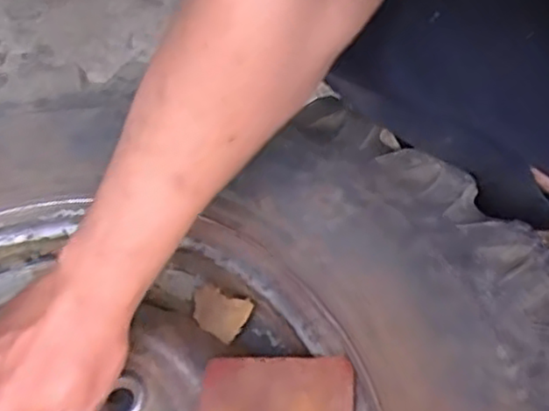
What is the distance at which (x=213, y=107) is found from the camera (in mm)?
366

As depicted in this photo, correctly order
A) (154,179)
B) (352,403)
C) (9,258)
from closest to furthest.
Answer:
1. (154,179)
2. (352,403)
3. (9,258)

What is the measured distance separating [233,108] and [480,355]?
218 mm

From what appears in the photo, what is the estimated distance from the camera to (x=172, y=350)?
1.620 ft

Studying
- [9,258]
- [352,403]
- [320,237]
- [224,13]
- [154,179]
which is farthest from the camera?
[9,258]

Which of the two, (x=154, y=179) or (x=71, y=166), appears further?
(x=71, y=166)

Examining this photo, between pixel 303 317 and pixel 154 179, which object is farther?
pixel 303 317

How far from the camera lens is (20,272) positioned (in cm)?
56.8

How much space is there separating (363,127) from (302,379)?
0.23 metres

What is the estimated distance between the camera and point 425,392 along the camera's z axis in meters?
0.43

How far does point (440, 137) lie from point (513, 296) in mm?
122

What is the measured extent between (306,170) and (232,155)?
155 mm

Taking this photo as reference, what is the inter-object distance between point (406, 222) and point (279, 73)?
0.601ft

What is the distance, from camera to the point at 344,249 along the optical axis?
0.49 meters

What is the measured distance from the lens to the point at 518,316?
1.497 feet

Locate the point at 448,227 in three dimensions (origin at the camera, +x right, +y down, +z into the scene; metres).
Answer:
(0.127, 0.015, 0.503)

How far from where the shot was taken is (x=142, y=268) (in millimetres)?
420

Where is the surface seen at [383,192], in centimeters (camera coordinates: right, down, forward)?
(8.2, -1.0, 51.7)

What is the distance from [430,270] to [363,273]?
45 millimetres

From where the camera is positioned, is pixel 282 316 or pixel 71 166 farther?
pixel 71 166

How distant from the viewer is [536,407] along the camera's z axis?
412mm

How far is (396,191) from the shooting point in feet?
1.70

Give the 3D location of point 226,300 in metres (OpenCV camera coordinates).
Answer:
(-0.037, 0.071, 0.534)
